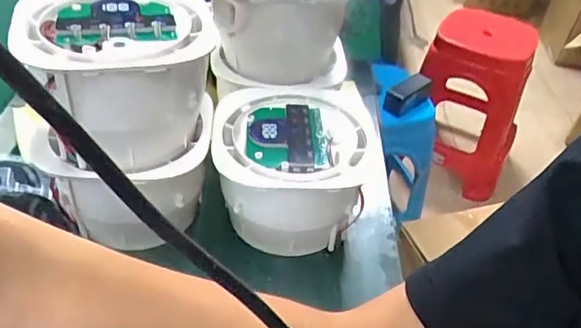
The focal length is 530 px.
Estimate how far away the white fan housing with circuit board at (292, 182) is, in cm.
47.6
